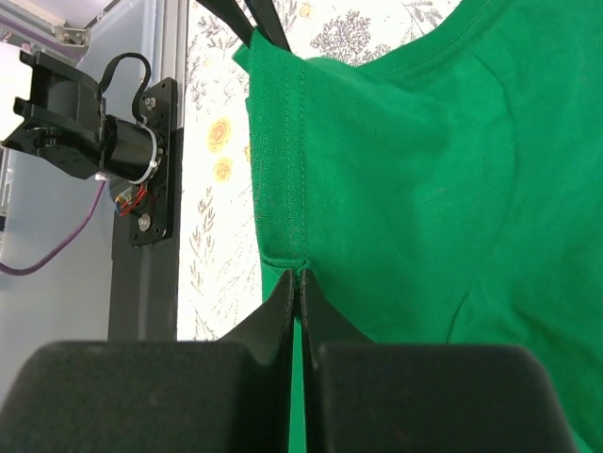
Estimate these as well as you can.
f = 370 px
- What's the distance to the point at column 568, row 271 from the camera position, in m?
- About 0.184 m
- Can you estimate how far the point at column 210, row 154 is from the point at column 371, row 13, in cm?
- About 19.7 cm
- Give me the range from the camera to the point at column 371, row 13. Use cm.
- About 29.7 cm
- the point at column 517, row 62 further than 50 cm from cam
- No
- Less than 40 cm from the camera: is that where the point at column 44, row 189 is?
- No
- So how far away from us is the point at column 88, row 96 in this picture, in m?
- About 0.336 m
